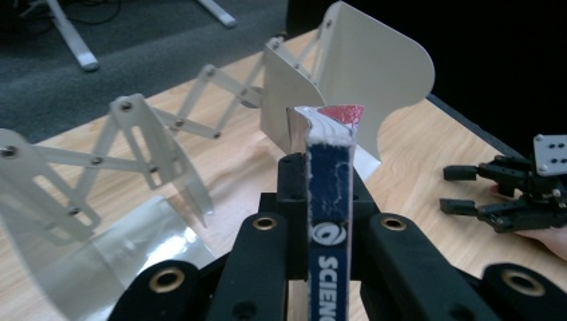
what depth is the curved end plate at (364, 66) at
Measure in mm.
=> I'd estimate 344 mm.
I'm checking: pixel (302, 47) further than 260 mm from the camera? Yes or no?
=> Yes
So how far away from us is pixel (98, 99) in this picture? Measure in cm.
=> It's about 122.1 cm away.
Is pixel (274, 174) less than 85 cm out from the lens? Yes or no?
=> Yes
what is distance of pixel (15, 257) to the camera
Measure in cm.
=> Depth: 28.9 cm.
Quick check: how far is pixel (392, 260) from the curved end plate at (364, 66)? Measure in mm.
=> Approximately 321 mm.
